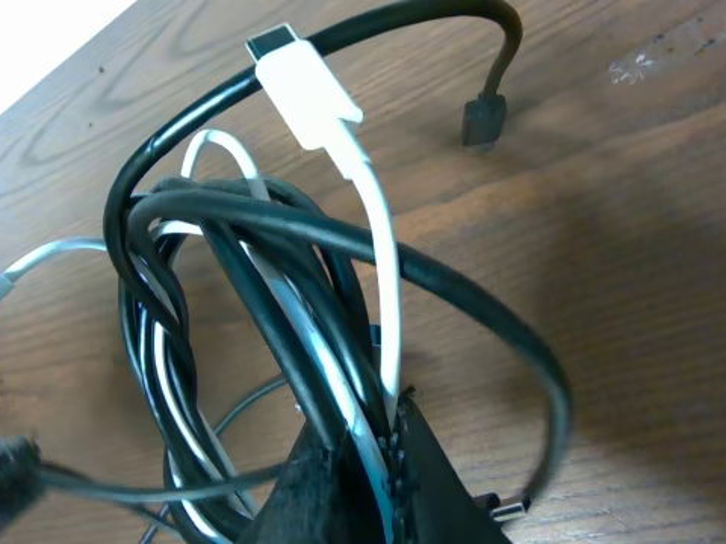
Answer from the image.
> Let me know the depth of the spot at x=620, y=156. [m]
about 0.188 meters
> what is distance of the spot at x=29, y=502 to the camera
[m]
about 0.150 meters
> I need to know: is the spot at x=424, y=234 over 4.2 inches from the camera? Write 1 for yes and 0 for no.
1
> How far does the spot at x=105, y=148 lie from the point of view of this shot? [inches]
about 15.1 inches
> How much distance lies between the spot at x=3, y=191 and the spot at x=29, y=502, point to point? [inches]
about 16.4 inches
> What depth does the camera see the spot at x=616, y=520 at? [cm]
about 15.5 centimeters
